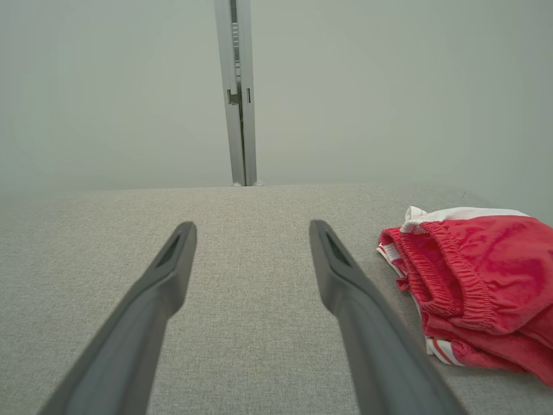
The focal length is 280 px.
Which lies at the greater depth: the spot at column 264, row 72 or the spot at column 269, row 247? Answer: spot at column 264, row 72
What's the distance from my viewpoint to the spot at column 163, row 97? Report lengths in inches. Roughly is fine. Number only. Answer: 28
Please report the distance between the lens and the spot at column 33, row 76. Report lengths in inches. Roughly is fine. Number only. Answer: 26
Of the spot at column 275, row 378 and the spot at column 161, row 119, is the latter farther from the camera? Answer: Yes.
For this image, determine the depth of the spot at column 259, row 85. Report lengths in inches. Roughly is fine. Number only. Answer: 28
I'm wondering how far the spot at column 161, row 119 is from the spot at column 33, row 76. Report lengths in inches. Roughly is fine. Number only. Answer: 14
